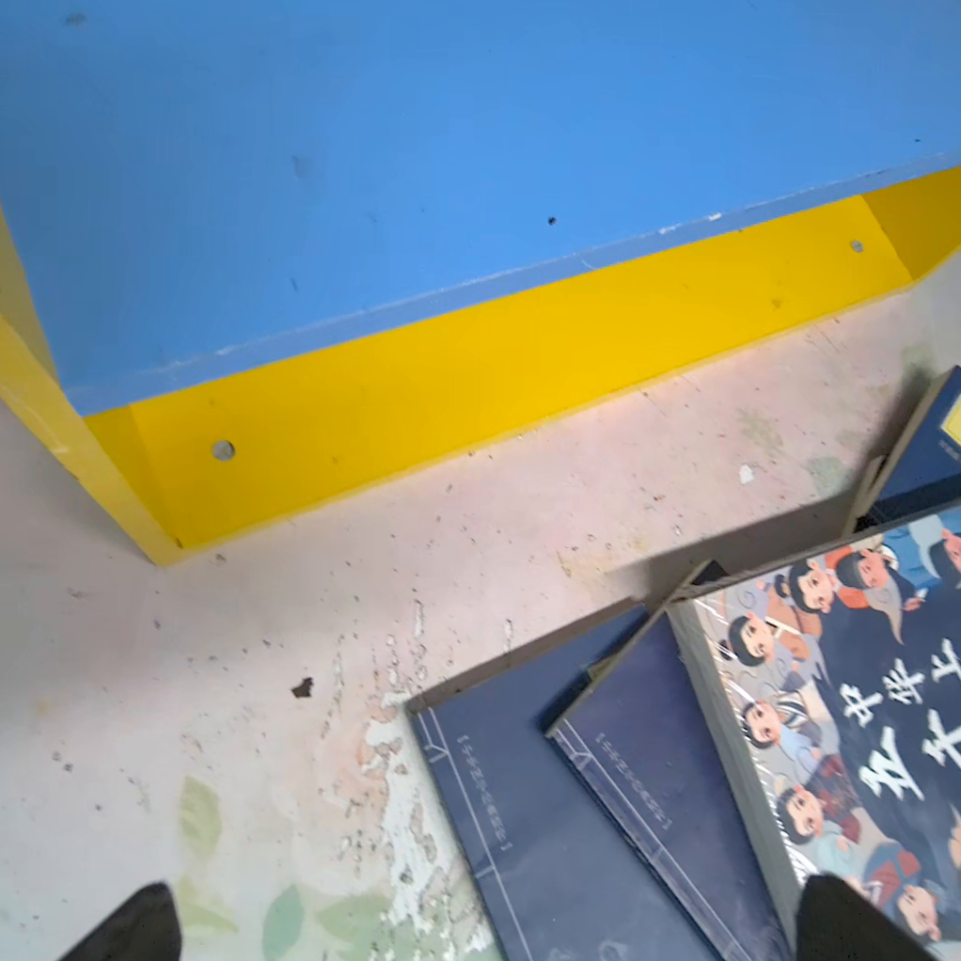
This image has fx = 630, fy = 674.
[request] Compute the offset of the thin navy book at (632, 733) from the fingertips (where they meet when closed) in the camera frame, x right, y up, z backward, in millimetres.
[reply] (69, -33, -200)
